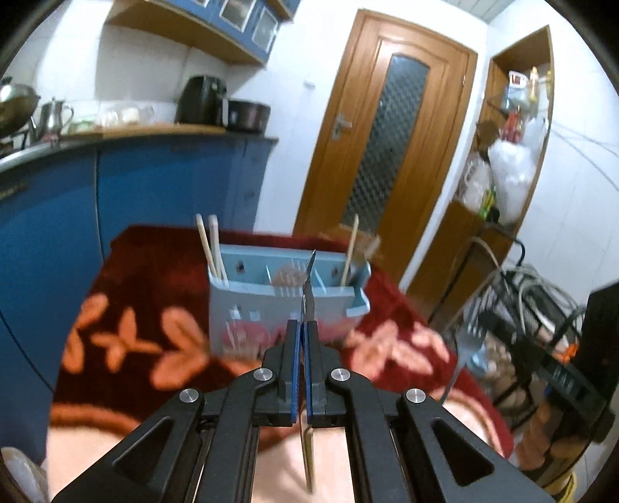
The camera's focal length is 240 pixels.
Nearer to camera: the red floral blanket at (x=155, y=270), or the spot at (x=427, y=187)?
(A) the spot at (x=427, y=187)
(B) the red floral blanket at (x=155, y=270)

(B)

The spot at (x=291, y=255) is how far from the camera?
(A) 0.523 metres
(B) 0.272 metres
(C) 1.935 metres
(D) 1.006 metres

(B)

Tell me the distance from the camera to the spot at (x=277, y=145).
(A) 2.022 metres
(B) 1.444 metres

(B)

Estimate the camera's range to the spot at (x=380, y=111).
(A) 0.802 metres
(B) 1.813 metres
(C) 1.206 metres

(C)

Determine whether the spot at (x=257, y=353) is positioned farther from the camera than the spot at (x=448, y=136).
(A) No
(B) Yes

(A)

